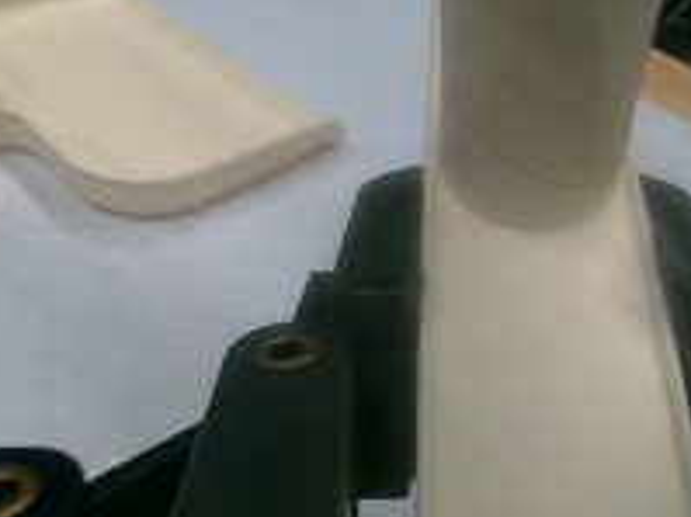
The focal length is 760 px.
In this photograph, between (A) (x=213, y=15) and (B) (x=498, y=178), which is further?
(A) (x=213, y=15)

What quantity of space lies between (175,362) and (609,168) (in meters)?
0.175

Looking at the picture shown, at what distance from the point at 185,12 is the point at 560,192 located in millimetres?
344

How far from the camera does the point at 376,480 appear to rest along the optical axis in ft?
0.266

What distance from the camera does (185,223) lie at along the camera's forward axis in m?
0.284

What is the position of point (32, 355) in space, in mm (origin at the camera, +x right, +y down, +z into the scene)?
(-90, 28, 238)

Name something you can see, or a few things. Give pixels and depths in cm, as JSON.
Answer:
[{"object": "cream handle", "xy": [557, 143], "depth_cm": 8.7}]

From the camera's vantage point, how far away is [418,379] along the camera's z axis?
81 mm

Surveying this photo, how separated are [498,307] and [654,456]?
0.023 meters

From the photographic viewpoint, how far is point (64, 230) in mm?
276

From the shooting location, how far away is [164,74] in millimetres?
350

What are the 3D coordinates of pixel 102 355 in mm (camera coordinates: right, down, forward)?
(-71, 28, 239)

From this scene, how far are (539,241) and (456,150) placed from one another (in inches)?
0.61

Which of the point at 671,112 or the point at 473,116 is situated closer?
the point at 473,116

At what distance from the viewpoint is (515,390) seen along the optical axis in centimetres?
7.8

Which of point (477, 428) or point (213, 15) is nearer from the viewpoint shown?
point (477, 428)

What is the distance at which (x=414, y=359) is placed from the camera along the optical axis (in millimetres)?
82

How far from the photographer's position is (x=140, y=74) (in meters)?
0.348
